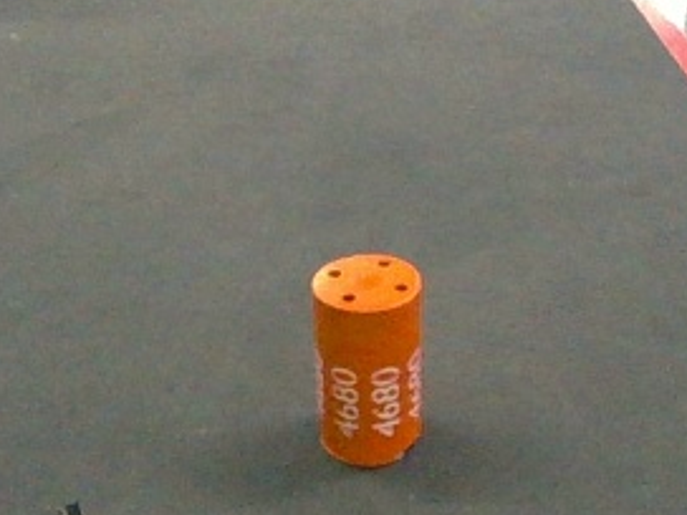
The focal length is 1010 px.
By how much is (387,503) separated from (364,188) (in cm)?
32.4

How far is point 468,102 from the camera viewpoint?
2.776 feet

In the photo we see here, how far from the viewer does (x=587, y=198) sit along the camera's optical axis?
2.201 feet

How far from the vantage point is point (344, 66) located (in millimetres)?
933

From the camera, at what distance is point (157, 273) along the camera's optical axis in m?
0.590

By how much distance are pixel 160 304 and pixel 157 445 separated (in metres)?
0.127

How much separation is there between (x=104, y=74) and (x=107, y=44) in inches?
3.90

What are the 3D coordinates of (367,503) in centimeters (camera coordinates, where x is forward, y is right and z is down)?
(40.7, 1.0, 10.0)

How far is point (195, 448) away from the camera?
0.443 m

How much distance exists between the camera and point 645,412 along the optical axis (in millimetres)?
455

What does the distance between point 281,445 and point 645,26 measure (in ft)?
2.459

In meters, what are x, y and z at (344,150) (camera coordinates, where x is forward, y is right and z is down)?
(0.759, 0.001, -0.080)

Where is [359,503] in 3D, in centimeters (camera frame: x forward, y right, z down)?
(40.7, 0.7, 10.0)

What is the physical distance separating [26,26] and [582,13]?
0.582 meters

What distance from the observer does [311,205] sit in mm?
671

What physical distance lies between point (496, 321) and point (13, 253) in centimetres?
29.3

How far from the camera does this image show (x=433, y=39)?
0.999m

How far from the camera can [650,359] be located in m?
0.495
